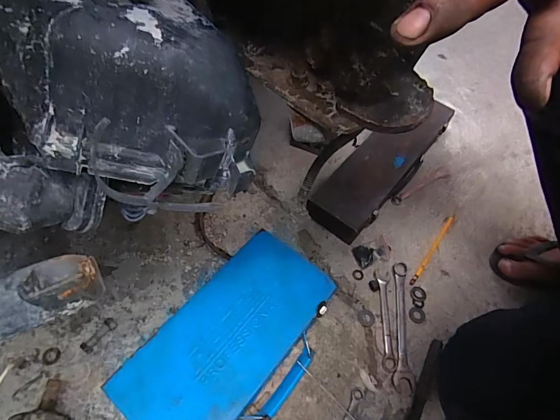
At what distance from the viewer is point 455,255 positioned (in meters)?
0.655

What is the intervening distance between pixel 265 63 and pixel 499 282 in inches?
23.16

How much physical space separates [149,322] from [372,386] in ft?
1.146

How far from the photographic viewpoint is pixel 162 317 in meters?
0.535

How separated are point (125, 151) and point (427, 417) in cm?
53.7

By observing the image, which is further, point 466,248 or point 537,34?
point 466,248

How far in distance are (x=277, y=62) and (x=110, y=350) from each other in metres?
0.456

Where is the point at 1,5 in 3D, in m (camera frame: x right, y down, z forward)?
(-0.134, -0.098, 0.168)

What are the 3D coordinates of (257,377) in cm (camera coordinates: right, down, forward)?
(-2.8, 21.6, 44.9)

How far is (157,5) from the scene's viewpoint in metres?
0.226

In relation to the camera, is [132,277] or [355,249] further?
[355,249]

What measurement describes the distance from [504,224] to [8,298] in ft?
2.596

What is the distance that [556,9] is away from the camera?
0.176 meters

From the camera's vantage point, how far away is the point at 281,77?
279mm

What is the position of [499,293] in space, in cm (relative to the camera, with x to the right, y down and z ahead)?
(38.7, 14.7, 61.6)

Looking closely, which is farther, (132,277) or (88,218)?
(132,277)

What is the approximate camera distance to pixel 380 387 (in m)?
0.522

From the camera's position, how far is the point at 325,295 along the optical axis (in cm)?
50.5

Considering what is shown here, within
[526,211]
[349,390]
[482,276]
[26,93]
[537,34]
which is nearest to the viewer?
[537,34]

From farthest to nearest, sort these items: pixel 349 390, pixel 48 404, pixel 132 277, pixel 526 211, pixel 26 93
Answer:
pixel 526 211
pixel 132 277
pixel 349 390
pixel 48 404
pixel 26 93

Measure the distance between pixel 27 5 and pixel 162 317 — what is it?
1.483ft

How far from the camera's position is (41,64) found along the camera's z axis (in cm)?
20.0

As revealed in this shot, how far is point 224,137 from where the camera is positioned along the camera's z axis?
0.247m
